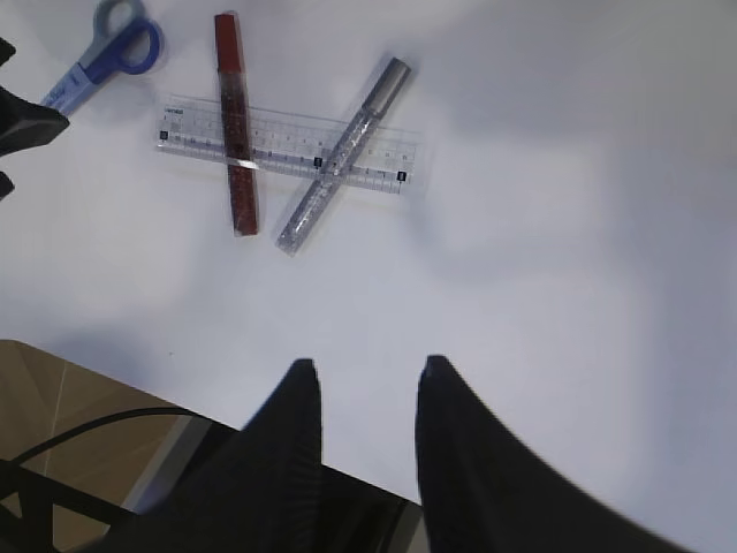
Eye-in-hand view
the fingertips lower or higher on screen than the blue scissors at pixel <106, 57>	Lower.
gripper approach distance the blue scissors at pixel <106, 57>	28 cm.
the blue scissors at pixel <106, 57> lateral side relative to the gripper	Left.
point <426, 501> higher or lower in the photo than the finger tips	Lower.
